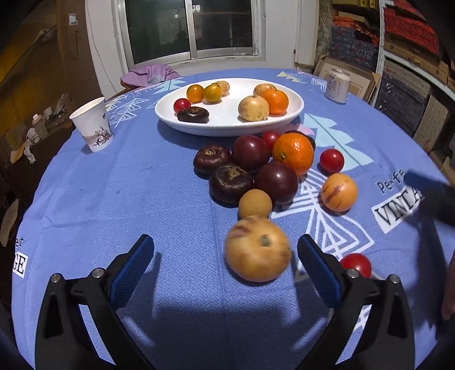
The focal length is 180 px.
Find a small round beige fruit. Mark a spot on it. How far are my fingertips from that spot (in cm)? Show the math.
Where the fingertips would meet: pixel (224, 233), depth: about 13.1 cm
Small round beige fruit: pixel (254, 203), depth: about 13.4 cm
Ahead = object depth - fingertip depth = 13.4 - 13.1 = 0.3 cm
Right of the fingertips: about 2.4 cm
Down from the fingertips: about -2.2 cm
Distance = sqrt(ahead^2 + right^2 + down^2) = sqrt(0.3^2 + 2.4^2 + (-2.2)^2) = 3.3 cm
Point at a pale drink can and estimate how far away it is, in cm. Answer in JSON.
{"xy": [337, 84], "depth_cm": 32.0}
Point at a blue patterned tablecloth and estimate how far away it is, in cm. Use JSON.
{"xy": [128, 185], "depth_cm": 18.6}
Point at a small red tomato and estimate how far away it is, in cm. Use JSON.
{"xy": [331, 161], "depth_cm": 16.8}
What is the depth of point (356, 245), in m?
0.119
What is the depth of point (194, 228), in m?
0.147
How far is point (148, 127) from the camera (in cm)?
28.3
